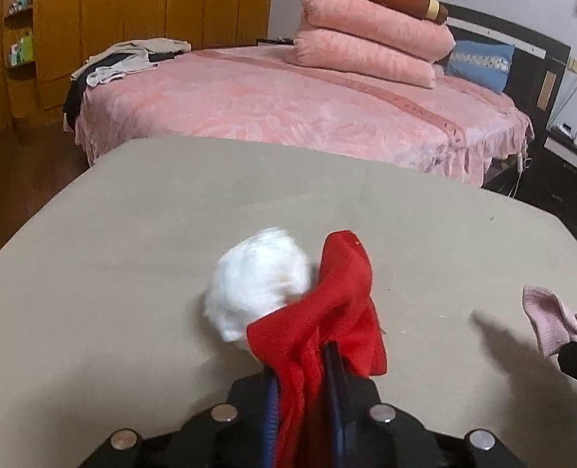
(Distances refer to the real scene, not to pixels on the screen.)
Query: What distance is there between the spot at pixel column 288, row 201 and the spot at pixel column 353, row 193? No need to be exact.
Result: About 0.06 meters
Query: What distance is there between the spot at pixel column 479, row 88 and the spot at pixel column 342, row 94? No need to be exact.
Result: About 1.18 meters
Query: What distance is there between the spot at pixel column 226, row 68 and the spot at pixel column 423, row 159? No need to be exact.
Result: About 0.76 meters
Query: Is it the spot at pixel column 342, row 94 or the spot at pixel column 226, row 68 that's closer to the camera?
Result: The spot at pixel column 342, row 94
Query: From the camera, how far is the spot at pixel column 423, row 159? No need to be exact.
Result: About 0.70 meters
Query: please estimate depth for the spot at pixel column 134, row 69
No need to be exact.
Result: About 1.08 meters
Query: In terms of distance from the camera, does the spot at pixel column 479, row 88 exceed the spot at pixel column 288, row 201? Answer yes or no.
Result: Yes
Query: How far does the camera sit from the spot at pixel column 353, row 193? No need to be exact.
Result: About 0.29 meters
